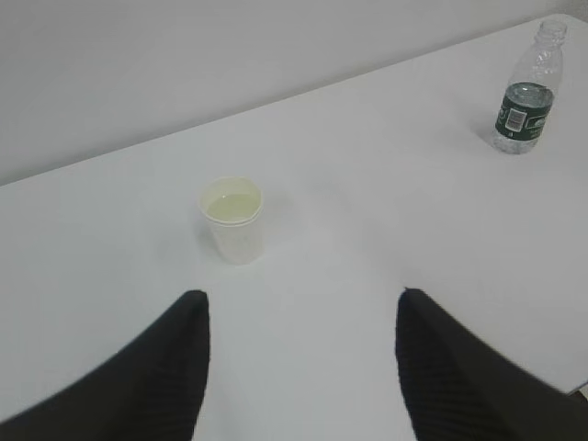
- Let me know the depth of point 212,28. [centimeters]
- 66.2 cm.
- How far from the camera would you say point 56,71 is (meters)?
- 0.614 m.
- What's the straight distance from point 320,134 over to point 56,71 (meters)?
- 0.379 m.
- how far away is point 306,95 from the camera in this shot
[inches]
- 31.0 in.
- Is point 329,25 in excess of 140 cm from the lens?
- No.
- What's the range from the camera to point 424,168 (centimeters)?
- 63.7 cm.
